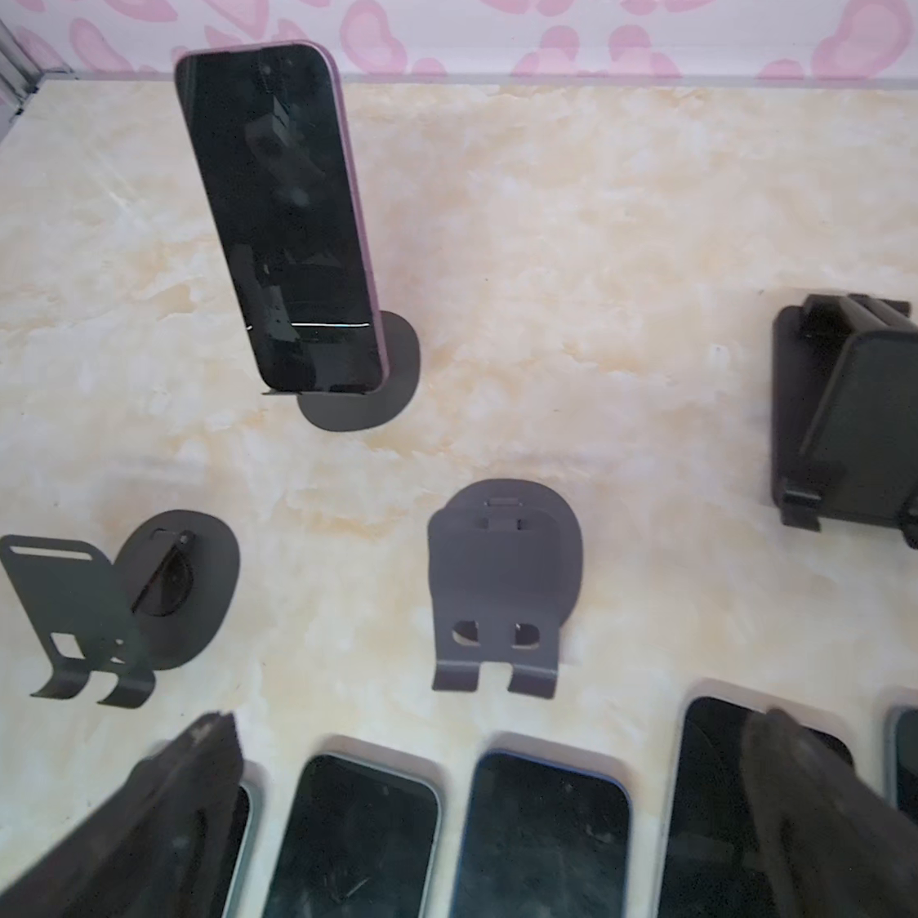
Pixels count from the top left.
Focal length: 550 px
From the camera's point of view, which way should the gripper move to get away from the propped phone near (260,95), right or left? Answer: right
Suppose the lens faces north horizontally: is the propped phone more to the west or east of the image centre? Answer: west
